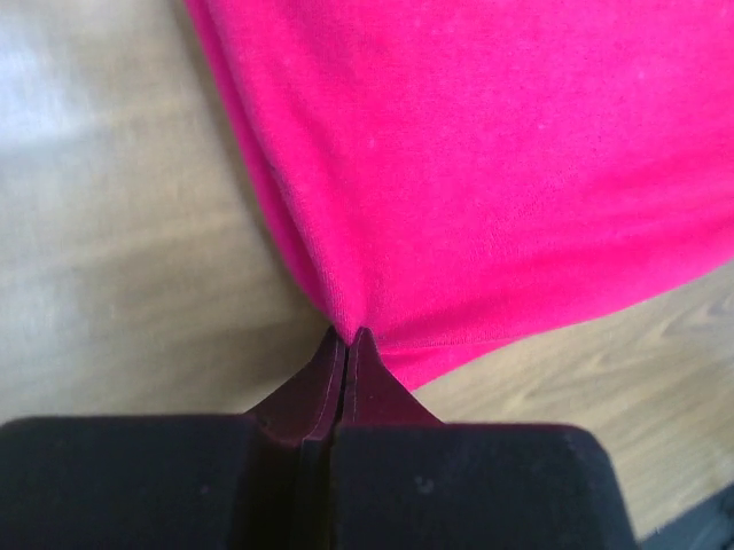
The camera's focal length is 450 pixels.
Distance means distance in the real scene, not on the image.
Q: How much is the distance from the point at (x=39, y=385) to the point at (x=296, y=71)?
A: 11.1 cm
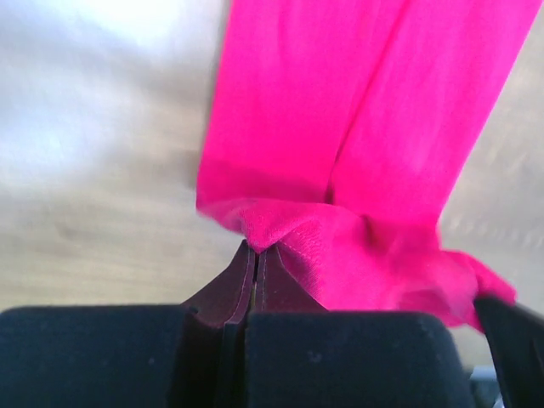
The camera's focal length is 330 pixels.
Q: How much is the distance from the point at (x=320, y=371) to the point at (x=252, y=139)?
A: 21.7 cm
